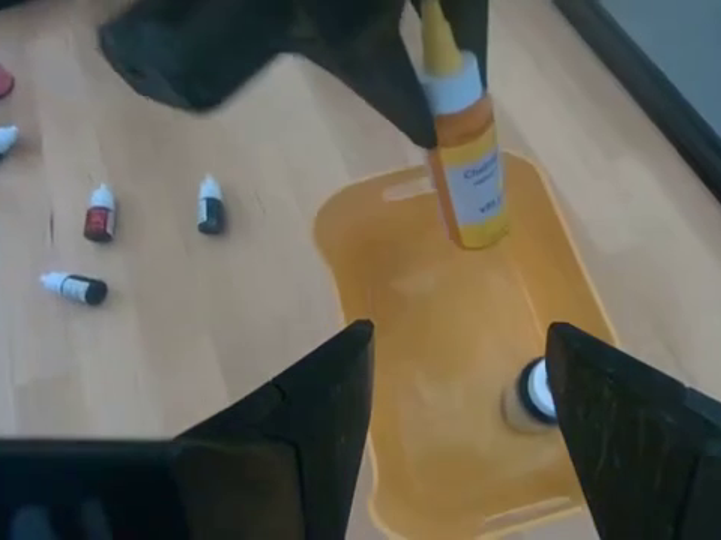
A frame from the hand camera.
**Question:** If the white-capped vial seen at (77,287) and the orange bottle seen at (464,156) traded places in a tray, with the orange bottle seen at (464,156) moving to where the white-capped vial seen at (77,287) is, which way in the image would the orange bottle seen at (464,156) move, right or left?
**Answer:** Left

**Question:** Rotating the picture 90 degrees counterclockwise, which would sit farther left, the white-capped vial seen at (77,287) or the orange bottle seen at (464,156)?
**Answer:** The orange bottle

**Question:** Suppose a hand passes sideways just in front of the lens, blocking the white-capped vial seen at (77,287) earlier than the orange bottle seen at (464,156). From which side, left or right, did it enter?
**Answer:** Left

